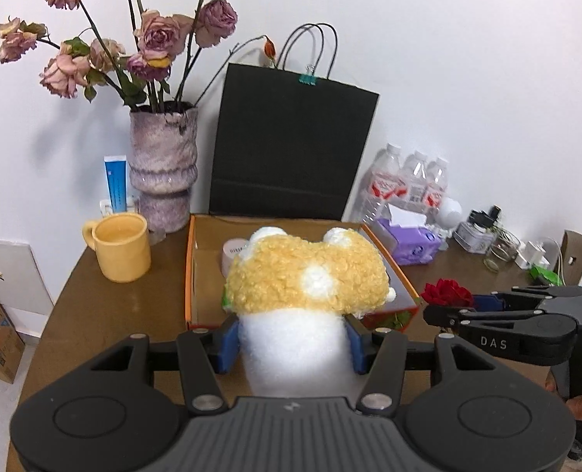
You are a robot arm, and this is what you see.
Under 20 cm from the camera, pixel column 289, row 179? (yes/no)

No.

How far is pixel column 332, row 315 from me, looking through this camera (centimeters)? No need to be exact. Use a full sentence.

From where the picture was taken, pixel column 332, row 315 is about 13 cm away.

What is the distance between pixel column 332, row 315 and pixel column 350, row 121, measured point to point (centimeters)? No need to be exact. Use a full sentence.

Pixel column 332, row 315 and pixel column 350, row 121 sit about 41 cm from each other.

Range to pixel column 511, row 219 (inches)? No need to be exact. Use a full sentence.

Relative to the camera, pixel column 511, row 219 sits at a depth of 32 in.

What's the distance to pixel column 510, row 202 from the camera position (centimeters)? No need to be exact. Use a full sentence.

Pixel column 510, row 202 lies at roughly 76 cm from the camera.

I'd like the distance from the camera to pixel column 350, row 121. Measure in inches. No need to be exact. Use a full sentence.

From the lens, pixel column 350, row 121 is about 18 in away.

